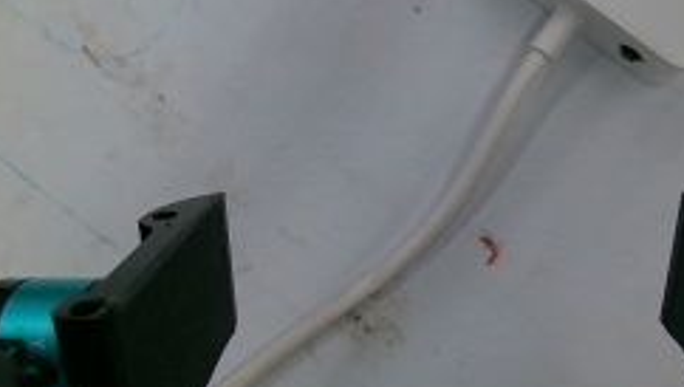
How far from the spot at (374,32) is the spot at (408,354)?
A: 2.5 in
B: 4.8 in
B
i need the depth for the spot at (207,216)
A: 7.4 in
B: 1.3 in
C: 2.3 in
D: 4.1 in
D
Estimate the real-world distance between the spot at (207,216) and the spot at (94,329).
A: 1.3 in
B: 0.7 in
A
